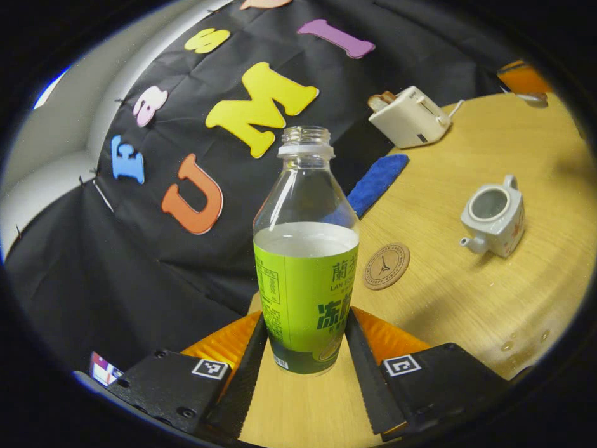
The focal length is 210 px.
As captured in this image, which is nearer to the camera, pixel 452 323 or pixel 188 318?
pixel 452 323

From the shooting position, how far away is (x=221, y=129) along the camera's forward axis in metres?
0.599

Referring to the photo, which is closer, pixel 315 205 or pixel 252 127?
pixel 315 205

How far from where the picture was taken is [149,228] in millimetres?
735

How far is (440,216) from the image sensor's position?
255 mm

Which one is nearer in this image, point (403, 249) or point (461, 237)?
point (461, 237)

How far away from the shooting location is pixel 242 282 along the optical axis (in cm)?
79.8

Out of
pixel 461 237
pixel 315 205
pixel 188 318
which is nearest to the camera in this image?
pixel 315 205

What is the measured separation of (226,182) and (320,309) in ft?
2.145

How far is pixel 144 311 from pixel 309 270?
89.2cm

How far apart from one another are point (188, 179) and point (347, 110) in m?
0.627

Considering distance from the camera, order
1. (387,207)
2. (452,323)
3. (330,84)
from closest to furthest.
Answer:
(452,323) < (387,207) < (330,84)

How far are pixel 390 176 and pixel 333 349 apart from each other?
48.3 cm

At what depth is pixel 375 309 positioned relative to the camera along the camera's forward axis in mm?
241

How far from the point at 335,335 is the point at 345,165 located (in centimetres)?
59.8

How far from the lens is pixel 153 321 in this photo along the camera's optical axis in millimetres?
576

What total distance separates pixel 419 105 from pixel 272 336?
0.549 metres

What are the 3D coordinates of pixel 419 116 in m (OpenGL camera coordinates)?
(0.279, 0.290, -0.350)

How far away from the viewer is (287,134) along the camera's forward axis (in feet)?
0.341

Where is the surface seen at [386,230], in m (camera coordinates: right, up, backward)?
(0.166, -0.014, -0.359)

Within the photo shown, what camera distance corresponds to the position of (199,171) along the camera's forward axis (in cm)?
65.6

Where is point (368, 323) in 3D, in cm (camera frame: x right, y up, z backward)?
(4.5, -7.3, -11.1)

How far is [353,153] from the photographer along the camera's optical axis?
0.607 metres
